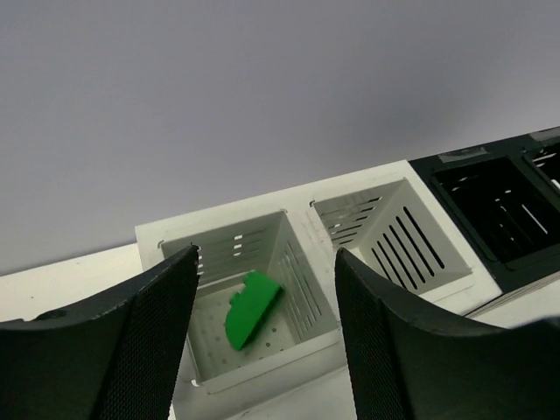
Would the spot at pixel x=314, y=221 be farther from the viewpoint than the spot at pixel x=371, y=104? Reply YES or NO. NO
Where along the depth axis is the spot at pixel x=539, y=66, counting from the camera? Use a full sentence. From the viewpoint of this photo, the spot at pixel x=539, y=66 is 13.7 inches away.
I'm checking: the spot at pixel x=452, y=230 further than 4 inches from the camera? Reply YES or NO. YES
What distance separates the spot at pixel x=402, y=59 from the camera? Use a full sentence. The spot at pixel x=402, y=59 lies at roughly 10.5 inches from the camera.
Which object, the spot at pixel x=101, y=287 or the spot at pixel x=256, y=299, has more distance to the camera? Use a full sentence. In this photo, of the spot at pixel x=101, y=287 and the spot at pixel x=256, y=299, the more distant one is the spot at pixel x=101, y=287.
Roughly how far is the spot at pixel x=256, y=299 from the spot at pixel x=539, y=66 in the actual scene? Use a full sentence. Measured point to point, the spot at pixel x=256, y=299 and the spot at pixel x=539, y=66 are 14.5 inches apart.
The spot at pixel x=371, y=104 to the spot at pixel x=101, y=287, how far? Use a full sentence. The spot at pixel x=371, y=104 and the spot at pixel x=101, y=287 sit about 11.3 inches from each other.
